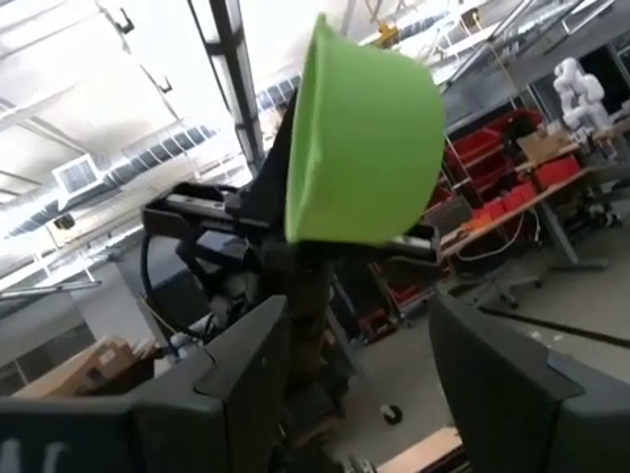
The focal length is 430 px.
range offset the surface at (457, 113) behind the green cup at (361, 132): 4.84 meters
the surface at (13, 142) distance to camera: 3.22 meters
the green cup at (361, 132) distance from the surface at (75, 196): 4.16 meters
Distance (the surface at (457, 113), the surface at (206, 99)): 2.90 meters
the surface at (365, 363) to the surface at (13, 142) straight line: 3.49 meters
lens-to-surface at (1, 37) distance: 2.35 meters
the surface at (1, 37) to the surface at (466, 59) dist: 4.41 meters
